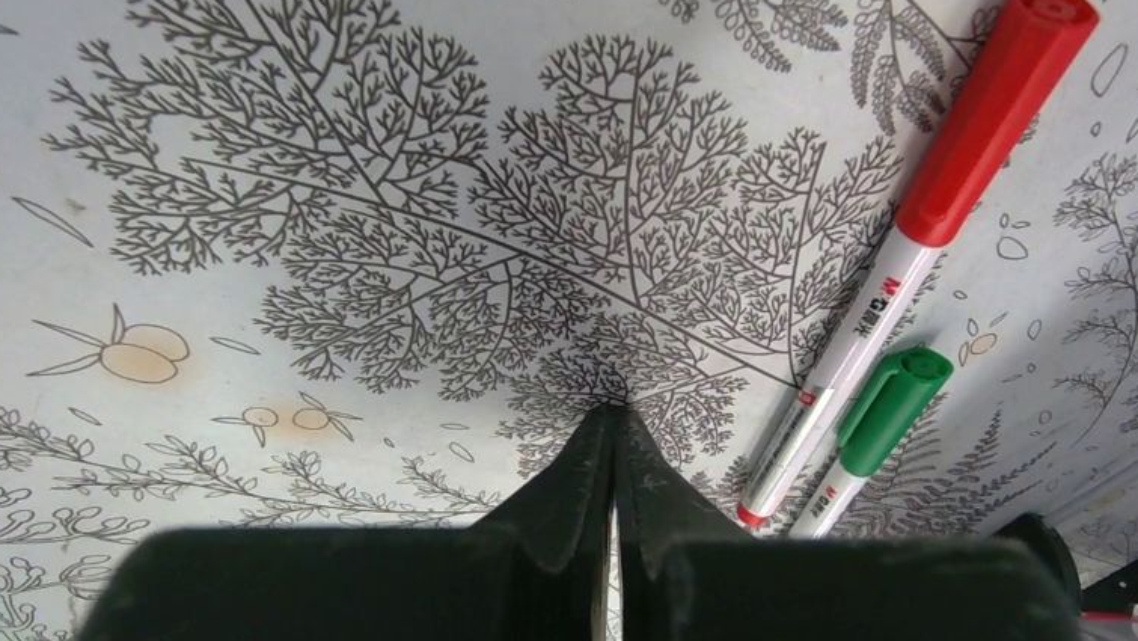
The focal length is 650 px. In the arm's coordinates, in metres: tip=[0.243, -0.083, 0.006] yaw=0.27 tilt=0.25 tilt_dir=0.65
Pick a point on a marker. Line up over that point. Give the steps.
Marker: at (1046, 21)
Spot straight below the gripper: (611, 416)
Offset right in the image ~ 0.063 m
Offset up in the image ~ 0.085 m
Image right, in the arm's axes = (cos(yaw), sin(yaw)) = (cos(0.27), sin(0.27)) = (0.964, 0.267)
Image up, in the arm's axes = (-sin(yaw), cos(yaw)) = (-0.267, 0.964)
Move = offset right * image right + offset up * image up = 0.063 * (0.964, 0.267) + 0.085 * (-0.267, 0.964) = (0.038, 0.099) m
New position = tip + move = (0.243, -0.083) + (0.038, 0.099) = (0.281, 0.016) m
Length of the move = sqrt(0.038**2 + 0.099**2) = 0.106 m
Lined up before the move (within 0.02 m)? 0.106 >= 0.02, so no
